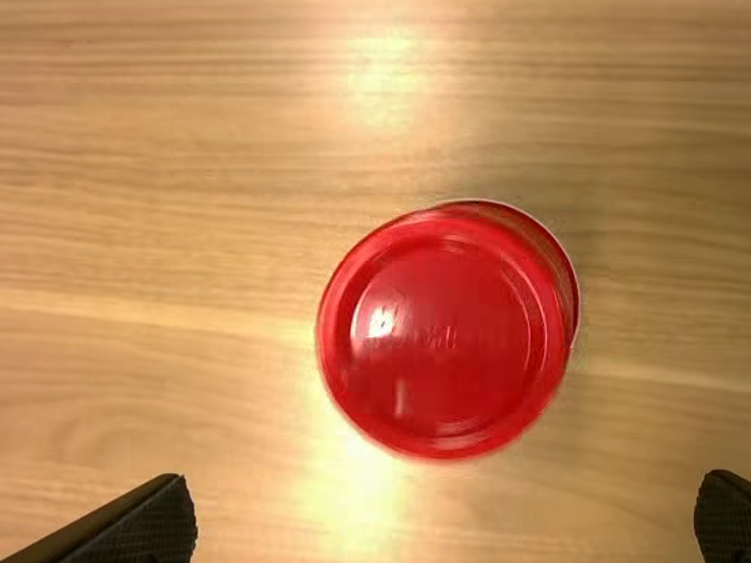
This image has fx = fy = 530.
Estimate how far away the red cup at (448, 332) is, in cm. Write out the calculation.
Physical span ≈ 6.2 cm
Opposite edges: (448, 203), (448, 457)
Span in pixels = 457 − 203 = 254 px
Distance = focal length × physical span ÷ span in pixels = 530 × 6.2 ÷ 254 = 12.9 cm
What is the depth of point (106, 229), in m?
0.254
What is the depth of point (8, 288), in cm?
26.4
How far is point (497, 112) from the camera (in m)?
0.227
